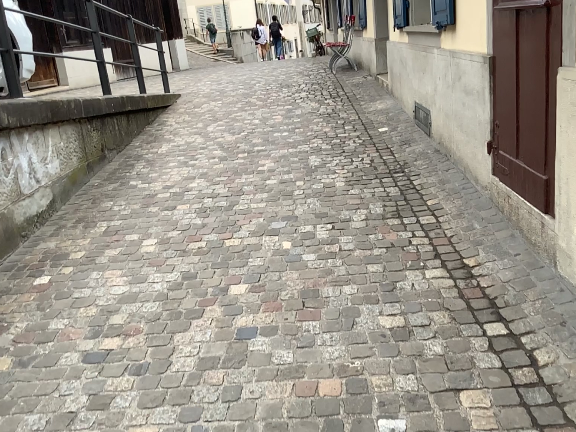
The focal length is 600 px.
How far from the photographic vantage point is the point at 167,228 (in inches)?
157

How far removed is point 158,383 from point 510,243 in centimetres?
188

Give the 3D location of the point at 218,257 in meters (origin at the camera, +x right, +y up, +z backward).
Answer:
(-0.40, -0.24, -3.48)

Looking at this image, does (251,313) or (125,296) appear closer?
(251,313)

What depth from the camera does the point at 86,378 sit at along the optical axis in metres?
2.47

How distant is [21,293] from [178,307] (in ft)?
3.26

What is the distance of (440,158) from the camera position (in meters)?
4.60

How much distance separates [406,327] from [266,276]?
89cm

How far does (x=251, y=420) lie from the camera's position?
6.96ft

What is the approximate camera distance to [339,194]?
4.24 meters

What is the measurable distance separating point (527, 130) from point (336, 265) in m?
1.18

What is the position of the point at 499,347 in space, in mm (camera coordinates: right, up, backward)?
(832, -515, -2345)

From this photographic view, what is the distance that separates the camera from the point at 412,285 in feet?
9.55

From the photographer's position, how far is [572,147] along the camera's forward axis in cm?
238

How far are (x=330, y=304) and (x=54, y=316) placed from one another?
1.37 meters

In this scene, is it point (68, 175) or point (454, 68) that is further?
point (68, 175)

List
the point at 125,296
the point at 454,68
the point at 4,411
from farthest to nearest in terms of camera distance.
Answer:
the point at 454,68 > the point at 125,296 > the point at 4,411

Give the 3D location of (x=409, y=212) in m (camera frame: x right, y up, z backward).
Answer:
(0.77, 0.03, -3.77)

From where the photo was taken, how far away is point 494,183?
345cm

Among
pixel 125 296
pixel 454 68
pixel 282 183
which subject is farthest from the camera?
pixel 282 183

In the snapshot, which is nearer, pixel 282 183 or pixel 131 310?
pixel 131 310

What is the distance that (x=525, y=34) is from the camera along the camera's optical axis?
2.74 m

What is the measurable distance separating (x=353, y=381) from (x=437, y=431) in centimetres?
40
